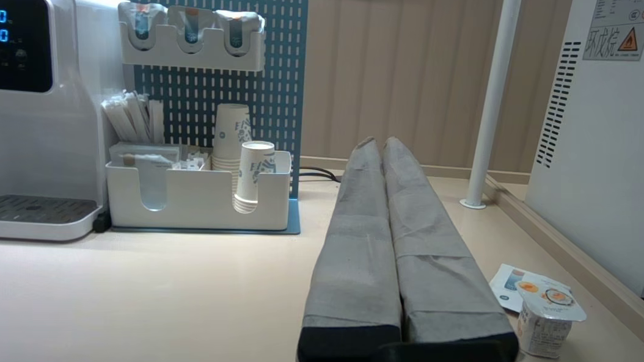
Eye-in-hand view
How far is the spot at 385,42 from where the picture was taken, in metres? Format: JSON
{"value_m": 0.953}
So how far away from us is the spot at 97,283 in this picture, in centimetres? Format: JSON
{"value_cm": 51.4}
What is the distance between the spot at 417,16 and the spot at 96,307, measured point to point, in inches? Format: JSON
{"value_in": 33.7}
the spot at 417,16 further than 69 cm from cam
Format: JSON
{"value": true}
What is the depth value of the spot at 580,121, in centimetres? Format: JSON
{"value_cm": 66.1}
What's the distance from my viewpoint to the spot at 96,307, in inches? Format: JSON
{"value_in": 18.6}
